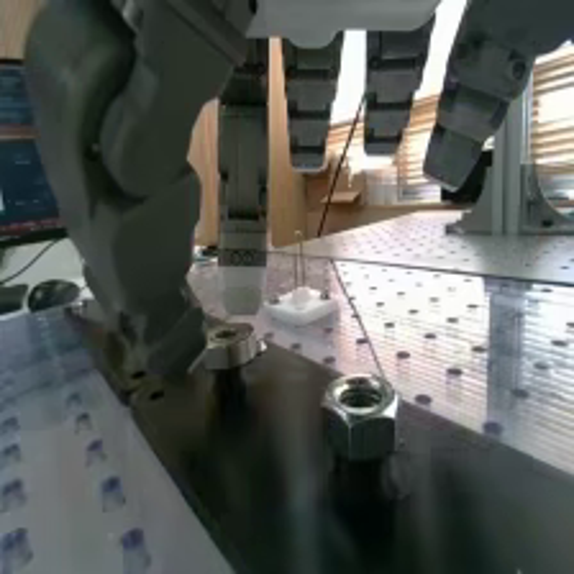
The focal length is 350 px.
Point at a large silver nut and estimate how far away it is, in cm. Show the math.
Pixel: (360, 411)
Edges: (324, 417), (395, 417)
Apparent span = 395 - 324 = 71 px
Real span ≈ 1.7 cm
Depth = focal length * real span / apparent span = 350 * 1.7 / 71 = 8.4 cm
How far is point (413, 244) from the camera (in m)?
0.411
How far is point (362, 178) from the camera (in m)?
3.027
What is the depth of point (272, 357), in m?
0.164
